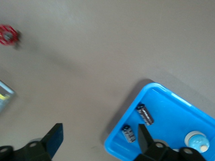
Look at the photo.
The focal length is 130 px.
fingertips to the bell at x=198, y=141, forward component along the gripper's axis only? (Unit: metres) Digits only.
0.215
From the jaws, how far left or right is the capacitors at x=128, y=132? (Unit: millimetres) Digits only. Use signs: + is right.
+71
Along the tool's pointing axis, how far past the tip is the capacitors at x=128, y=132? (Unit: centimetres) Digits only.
21.5
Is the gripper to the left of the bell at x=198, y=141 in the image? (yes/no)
yes
